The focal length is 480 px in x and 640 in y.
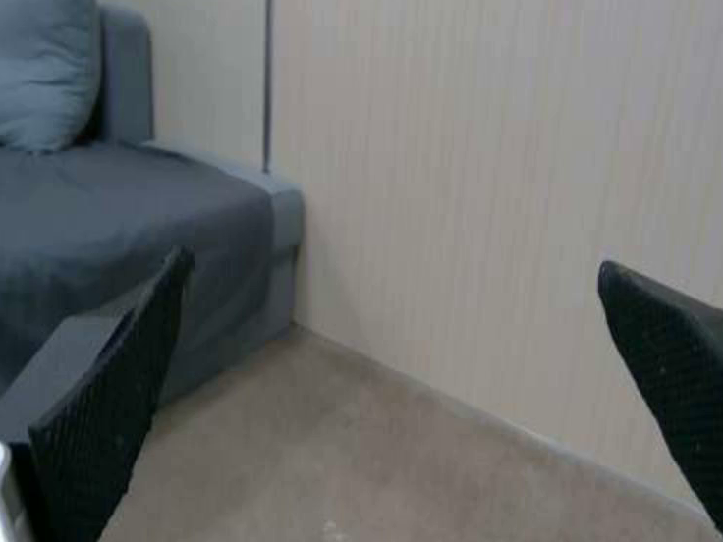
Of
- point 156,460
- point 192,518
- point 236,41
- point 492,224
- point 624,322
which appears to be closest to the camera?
point 624,322

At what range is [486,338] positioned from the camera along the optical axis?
0.988 meters

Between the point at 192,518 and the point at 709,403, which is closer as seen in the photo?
the point at 709,403

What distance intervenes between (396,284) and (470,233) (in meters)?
0.193

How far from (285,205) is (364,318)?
10.56 inches

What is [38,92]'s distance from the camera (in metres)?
1.145

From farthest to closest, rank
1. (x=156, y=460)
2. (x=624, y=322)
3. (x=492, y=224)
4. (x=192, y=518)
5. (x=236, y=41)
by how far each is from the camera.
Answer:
(x=236, y=41)
(x=492, y=224)
(x=156, y=460)
(x=192, y=518)
(x=624, y=322)

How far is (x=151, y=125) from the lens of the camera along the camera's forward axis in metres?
1.378

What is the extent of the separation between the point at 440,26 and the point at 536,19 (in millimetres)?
179

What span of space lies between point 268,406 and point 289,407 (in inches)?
1.61

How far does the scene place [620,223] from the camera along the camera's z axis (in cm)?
83.0

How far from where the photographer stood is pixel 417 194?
3.336ft

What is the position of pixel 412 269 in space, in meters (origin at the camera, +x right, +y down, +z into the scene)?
(0.109, -0.002, 1.052)

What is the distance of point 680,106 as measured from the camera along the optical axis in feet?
2.498

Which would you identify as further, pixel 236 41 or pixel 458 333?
pixel 236 41

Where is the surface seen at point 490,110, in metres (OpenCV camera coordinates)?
(0.243, -0.226, 0.913)

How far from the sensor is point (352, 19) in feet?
3.365

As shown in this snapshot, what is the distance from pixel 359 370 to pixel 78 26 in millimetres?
921

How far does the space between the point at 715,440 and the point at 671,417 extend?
1.3cm

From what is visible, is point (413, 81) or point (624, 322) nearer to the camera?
point (624, 322)

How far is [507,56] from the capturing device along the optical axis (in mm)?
882

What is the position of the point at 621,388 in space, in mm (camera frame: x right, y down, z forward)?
(472, 160, 870)

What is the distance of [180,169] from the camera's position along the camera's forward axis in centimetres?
112.3
